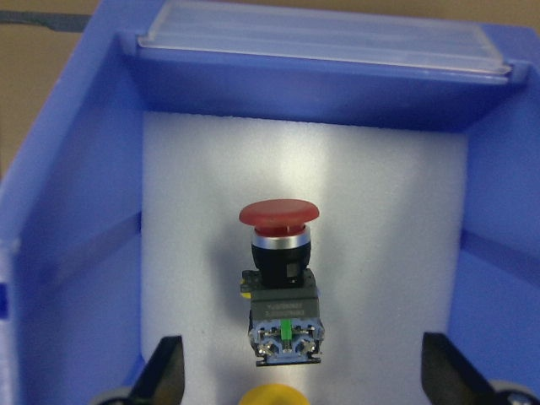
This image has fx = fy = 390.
**Question:** By how much, and which way, is the red-capped button off to the side of the gripper (millimeters)? Return JSON. Use signs: + is right.
**Answer:** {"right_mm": -6}

**Question:** Which vertical way does the arm shift, in its camera's picture, to aim straight at the red-capped button? Return JSON.
**Answer:** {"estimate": "up"}

**Question:** How much reach is still needed along the approach axis to get level with the red-capped button (millimeters)? Return JSON.
**Answer:** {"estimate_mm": 22}

